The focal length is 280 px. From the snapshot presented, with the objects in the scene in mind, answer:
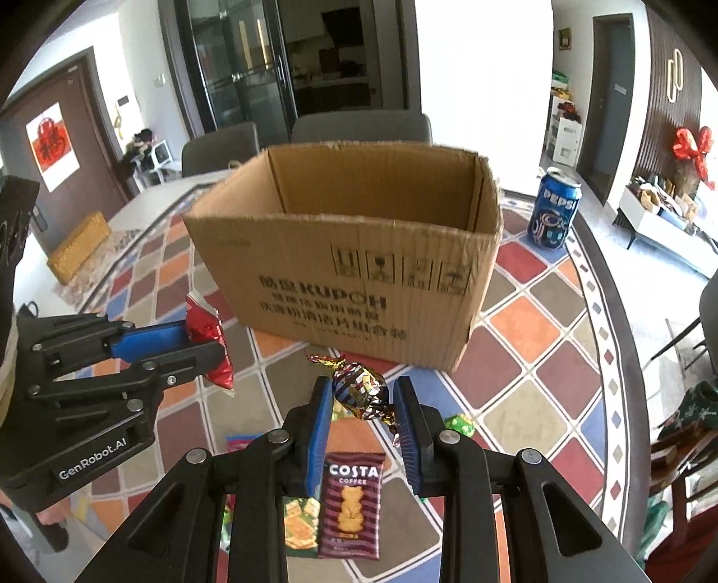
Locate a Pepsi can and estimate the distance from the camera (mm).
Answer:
[555, 210], 284 mm

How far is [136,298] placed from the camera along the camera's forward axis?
36.3cm

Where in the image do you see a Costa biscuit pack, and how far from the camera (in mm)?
[352, 503], 158 mm

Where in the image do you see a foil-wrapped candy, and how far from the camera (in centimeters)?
(359,389), 11.0 centimeters

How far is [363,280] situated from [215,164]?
912mm

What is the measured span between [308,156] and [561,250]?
0.36 metres

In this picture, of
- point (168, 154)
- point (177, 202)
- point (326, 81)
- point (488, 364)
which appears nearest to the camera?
point (488, 364)

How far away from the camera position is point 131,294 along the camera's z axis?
0.37 metres

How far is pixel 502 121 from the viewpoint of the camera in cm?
96.1

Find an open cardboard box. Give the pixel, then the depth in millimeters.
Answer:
[359,265], 163 millimeters

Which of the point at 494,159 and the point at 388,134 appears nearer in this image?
the point at 388,134

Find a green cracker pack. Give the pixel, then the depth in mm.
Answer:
(301, 521), 144 mm

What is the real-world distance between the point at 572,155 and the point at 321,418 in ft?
11.99

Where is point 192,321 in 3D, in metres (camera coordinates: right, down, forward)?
(-0.090, 0.015, 0.131)

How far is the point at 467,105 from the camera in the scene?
38.02 inches

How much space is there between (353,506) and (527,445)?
5.88 inches

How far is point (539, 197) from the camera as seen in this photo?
0.30 meters

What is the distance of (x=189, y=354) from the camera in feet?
0.37

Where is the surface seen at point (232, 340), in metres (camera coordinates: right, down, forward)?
(-0.141, 0.053, 0.283)

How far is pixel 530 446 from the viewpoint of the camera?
0.17 m

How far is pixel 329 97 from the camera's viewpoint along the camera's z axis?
2699mm

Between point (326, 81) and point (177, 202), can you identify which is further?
point (326, 81)
